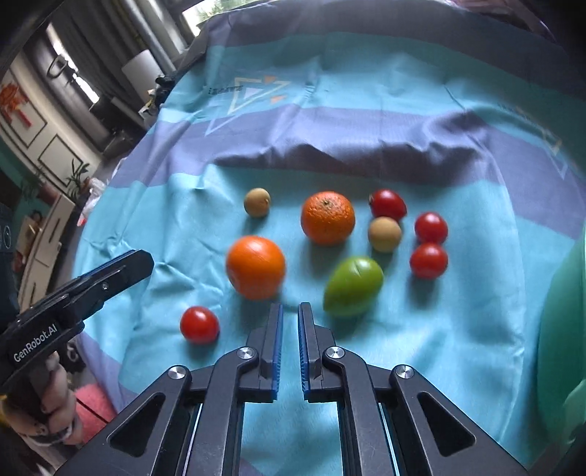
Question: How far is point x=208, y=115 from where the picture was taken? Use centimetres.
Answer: 36.8 cm

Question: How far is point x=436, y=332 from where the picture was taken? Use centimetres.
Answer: 12.5 cm

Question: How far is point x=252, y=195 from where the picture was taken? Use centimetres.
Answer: 20.0 cm

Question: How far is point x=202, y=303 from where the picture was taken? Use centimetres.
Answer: 17.8 cm

